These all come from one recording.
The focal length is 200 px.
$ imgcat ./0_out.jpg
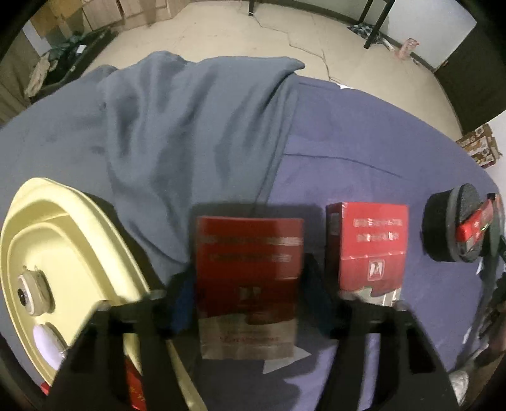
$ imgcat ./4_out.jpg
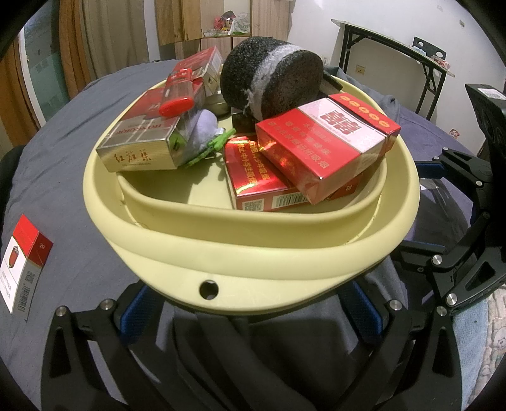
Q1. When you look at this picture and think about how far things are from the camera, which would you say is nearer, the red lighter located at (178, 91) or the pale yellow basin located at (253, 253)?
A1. The nearer one is the pale yellow basin.

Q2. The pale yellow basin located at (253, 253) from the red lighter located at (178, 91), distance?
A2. Estimated: 4.3 inches.

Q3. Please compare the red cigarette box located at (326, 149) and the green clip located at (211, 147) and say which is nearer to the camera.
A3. That would be the red cigarette box.

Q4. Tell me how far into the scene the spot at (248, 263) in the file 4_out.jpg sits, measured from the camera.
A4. The camera is 2.5 inches from the spot at (248, 263) in the file 4_out.jpg.

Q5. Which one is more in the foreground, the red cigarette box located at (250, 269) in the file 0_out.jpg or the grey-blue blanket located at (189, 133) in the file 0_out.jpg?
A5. the red cigarette box

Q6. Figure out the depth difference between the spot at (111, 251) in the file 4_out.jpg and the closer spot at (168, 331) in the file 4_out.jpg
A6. The gap is 1.0 inches.

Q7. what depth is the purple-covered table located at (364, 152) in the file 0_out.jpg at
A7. 5.0 inches from the camera.

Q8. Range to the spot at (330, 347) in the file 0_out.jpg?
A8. 4.3 inches, roughly.

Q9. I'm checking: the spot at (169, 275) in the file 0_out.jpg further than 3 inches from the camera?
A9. Yes

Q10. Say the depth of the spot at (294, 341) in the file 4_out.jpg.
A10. 3.1 inches.

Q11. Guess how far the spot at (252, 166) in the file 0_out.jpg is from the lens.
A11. Somewhere near 4.6 inches.

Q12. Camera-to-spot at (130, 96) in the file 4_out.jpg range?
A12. Close to 9.0 inches.

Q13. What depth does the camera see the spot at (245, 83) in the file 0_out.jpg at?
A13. It's 4.9 inches away.

